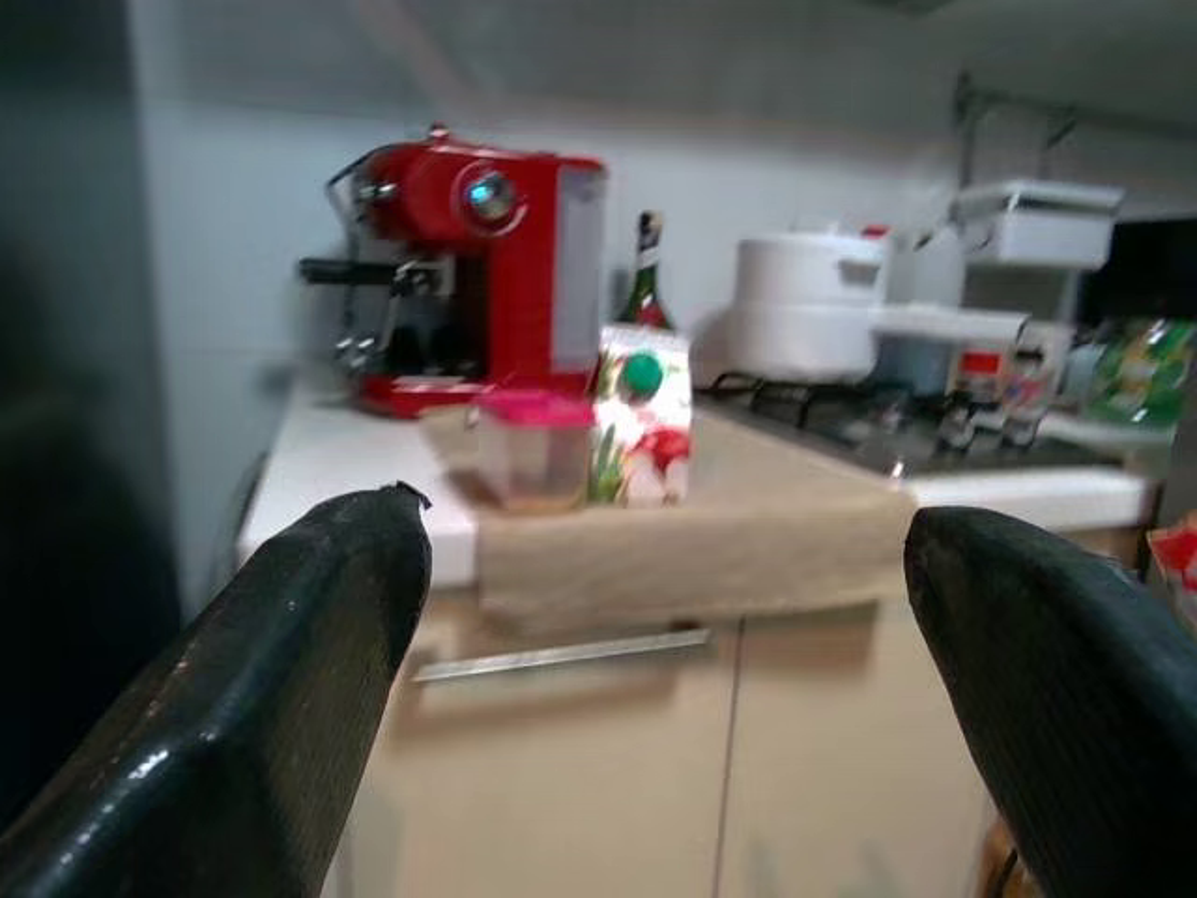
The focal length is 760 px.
Query: Would a 100 millimetres slot accommodate the red coffee machine at pixel (x=479, y=238) widthwise? (yes/no)
Result: No.
Query: From the camera, how far is the dark bottle at pixel (x=642, y=309) (millimetres)?
Result: 953 millimetres.
Query: Can you estimate how far the gas stove at pixel (x=874, y=425) is from the red coffee machine at pixel (x=479, y=238) (millimetres)?
Result: It's about 454 millimetres.
Query: Along the viewing direction, how far away is the pink-lidded jar at pixel (x=533, y=431) (millimetres)?
Result: It's about 464 millimetres away.
